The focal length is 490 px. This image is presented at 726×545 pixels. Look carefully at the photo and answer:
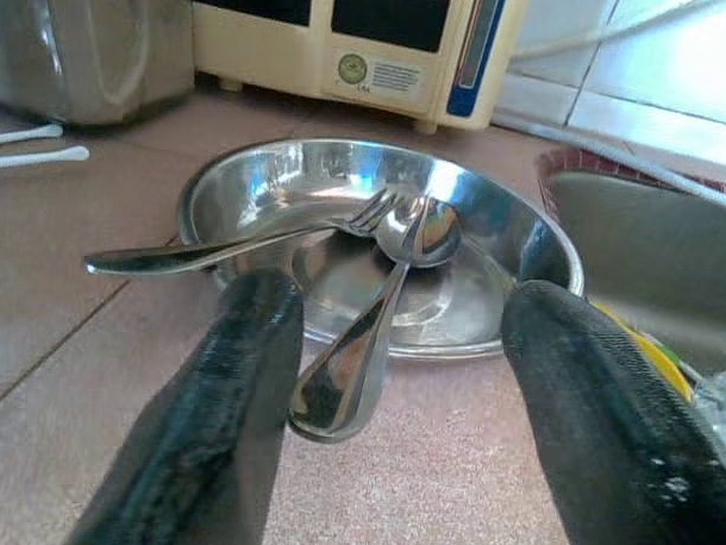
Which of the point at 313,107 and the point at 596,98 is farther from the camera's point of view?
the point at 596,98

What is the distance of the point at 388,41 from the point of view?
0.313 m

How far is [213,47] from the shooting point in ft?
1.097

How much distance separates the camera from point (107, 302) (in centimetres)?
17.9

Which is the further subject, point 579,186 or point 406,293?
point 579,186

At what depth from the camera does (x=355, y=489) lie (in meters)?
0.137

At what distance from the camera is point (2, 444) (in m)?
0.131

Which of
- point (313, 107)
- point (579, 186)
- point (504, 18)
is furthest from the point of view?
point (579, 186)

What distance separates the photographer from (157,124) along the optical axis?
30.9 centimetres

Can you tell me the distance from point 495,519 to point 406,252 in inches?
4.73

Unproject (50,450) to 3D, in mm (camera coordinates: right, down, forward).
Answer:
(-86, 49, 132)

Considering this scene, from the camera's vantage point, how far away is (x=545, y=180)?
0.364 m

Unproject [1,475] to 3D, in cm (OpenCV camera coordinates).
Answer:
(-9.3, 5.3, 12.5)

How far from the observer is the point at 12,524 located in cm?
11.6

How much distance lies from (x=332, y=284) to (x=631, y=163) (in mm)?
337

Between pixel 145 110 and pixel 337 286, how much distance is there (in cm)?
18.7

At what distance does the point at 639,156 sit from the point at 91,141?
0.454 meters

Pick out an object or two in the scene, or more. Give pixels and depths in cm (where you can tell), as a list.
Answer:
- fork [216, 251]: 15.9 cm
- spoon [381, 302]
